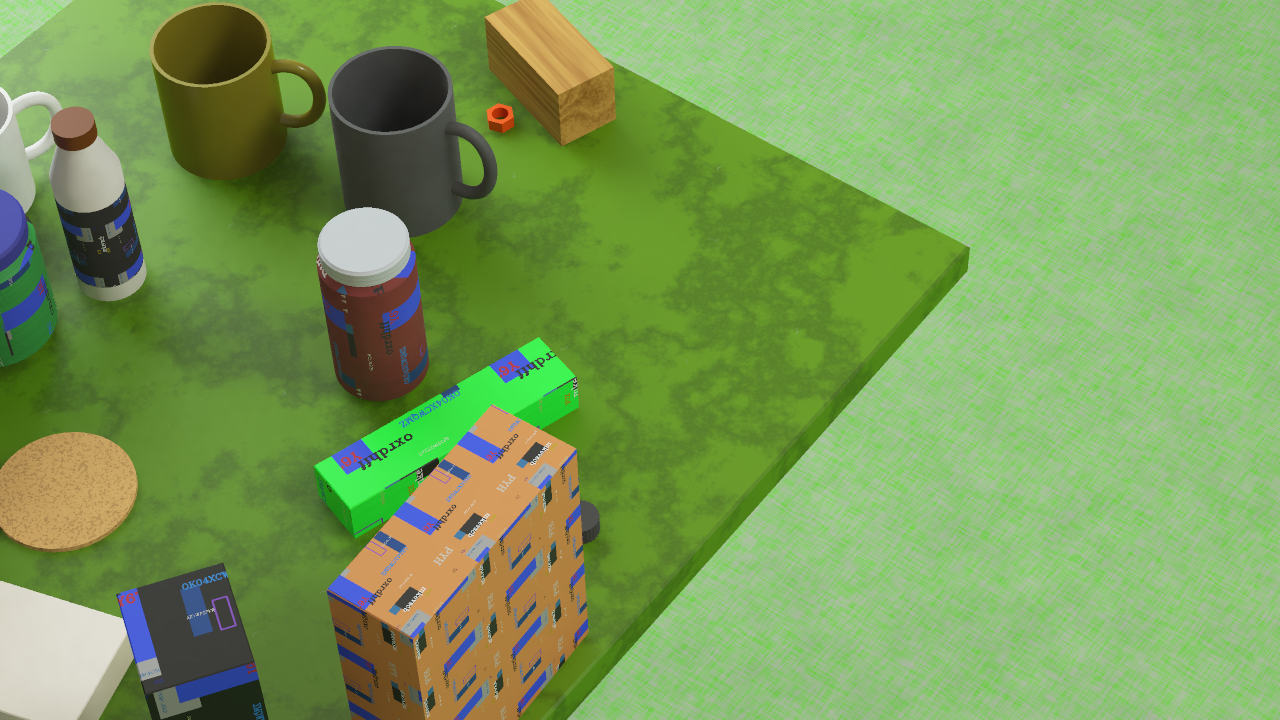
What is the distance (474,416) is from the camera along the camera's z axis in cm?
186.8

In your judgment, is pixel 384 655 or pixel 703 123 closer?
pixel 384 655

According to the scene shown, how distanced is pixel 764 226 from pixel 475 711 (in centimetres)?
49.6

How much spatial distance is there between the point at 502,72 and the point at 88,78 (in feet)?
1.061

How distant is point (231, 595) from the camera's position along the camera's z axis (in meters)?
1.582

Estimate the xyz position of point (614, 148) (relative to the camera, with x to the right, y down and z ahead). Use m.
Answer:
(-0.019, -0.160, 2.072)

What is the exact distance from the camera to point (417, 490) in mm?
1624

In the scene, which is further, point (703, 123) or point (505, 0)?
point (505, 0)

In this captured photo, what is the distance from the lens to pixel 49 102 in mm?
2025

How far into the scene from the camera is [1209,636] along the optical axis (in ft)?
8.693

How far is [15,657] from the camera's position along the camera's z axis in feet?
5.773

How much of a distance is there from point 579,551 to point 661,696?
926 mm

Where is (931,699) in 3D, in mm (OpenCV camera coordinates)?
(277, 323, 2612)

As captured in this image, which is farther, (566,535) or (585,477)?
(585,477)

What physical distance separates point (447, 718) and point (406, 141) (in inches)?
18.60

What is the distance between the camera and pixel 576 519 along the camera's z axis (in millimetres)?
1691

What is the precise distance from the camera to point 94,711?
175.2 cm

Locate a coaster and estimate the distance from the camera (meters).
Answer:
[66,491], 1.874 meters

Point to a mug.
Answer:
(232, 110)
